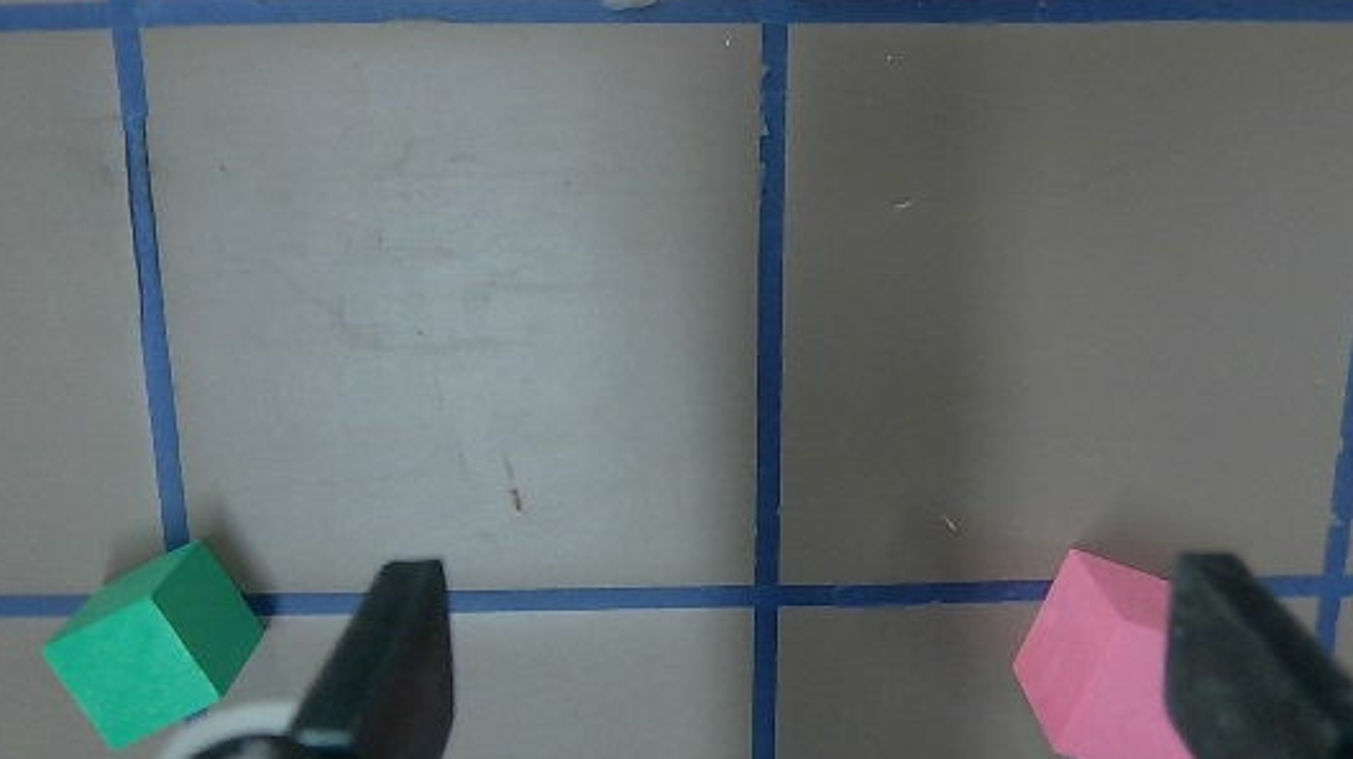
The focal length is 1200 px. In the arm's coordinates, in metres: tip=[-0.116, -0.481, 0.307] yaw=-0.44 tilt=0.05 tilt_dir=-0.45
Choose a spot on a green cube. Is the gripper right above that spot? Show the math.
Green cube: pixel (157, 645)
Where the gripper would land: (729, 226)
Offset right in the picture ≈ -0.213 m
Offset up in the picture ≈ -0.143 m
Picture right, in the arm's axes = (cos(yaw), sin(yaw)) = (cos(-0.44), sin(-0.44)) = (0.905, -0.426)
Picture up, in the arm's axes = (-sin(yaw), cos(yaw)) = (0.426, 0.905)
Move = offset right × picture right + offset up × picture up = -0.213 × (0.905, -0.426) + (-0.143) × (0.426, 0.905) = (-0.254, -0.039) m
Target = tip + move = (-0.116, -0.481) + (-0.254, -0.039) = (-0.370, -0.520) m
Length of the move = √((-0.254)² + (-0.039)²) = 0.257 m
Lined up (within 0.02 m)? 0.257 ≥ 0.02, so no
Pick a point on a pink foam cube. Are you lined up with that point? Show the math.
Pink foam cube: pixel (1090, 665)
Where the gripper would land: (729, 226)
Offset right in the picture ≈ 0.132 m
Offset up in the picture ≈ -0.160 m
Picture right, in the arm's axes = (cos(yaw), sin(yaw)) = (cos(-0.44), sin(-0.44)) = (0.905, -0.426)
Picture up, in the arm's axes = (-sin(yaw), cos(yaw)) = (0.426, 0.905)
Move = offset right × picture right + offset up × picture up = 0.132 × (0.905, -0.426) + (-0.160) × (0.426, 0.905) = (0.051, -0.201) m
Target = tip + move = (-0.116, -0.481) + (0.051, -0.201) = (-0.065, -0.682) m
Length of the move = √(0.051² + (-0.201)²) = 0.207 m
Lined up (within 0.02 m)? 0.207 ≥ 0.02, so no
